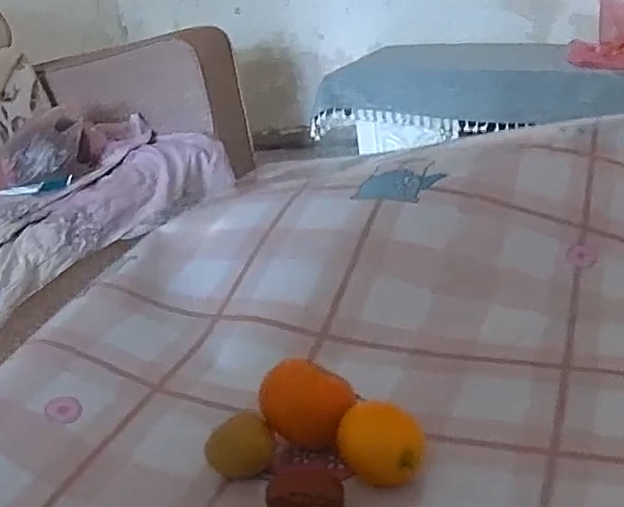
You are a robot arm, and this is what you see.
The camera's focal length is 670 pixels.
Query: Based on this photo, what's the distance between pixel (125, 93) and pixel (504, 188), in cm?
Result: About 162.9 cm
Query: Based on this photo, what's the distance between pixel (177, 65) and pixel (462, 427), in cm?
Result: About 165.5 cm
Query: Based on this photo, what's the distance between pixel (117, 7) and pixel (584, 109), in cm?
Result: About 198.0 cm
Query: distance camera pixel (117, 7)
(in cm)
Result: About 267.7 cm
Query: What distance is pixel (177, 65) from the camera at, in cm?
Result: About 175.9 cm
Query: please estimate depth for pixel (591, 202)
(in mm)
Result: About 406 mm
